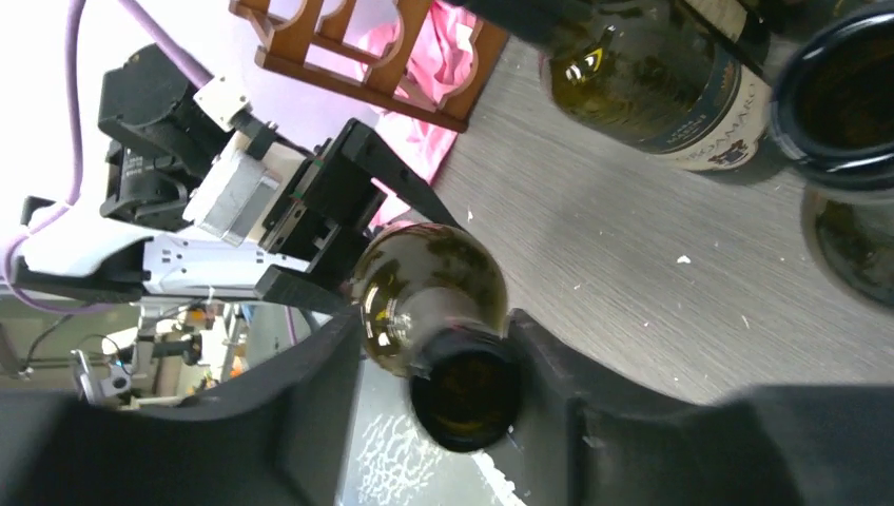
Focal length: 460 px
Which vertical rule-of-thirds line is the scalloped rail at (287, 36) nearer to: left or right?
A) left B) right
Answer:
A) left
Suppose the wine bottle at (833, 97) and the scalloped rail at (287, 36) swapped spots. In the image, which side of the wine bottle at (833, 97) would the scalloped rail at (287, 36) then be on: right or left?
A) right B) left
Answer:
A) right
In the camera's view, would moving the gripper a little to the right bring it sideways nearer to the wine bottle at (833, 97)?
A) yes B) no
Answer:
A) yes
